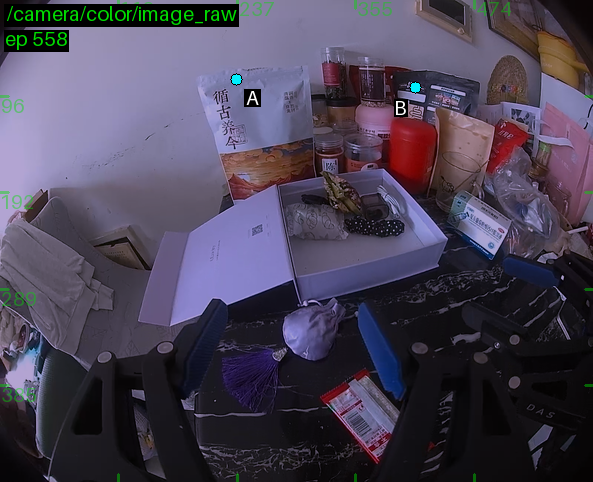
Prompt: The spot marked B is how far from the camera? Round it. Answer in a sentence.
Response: From the viewpoint of this photo, the spot marked B is 39 centimetres away.

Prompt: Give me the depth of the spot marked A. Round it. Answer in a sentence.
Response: The depth of the spot marked A is 32 centimetres.

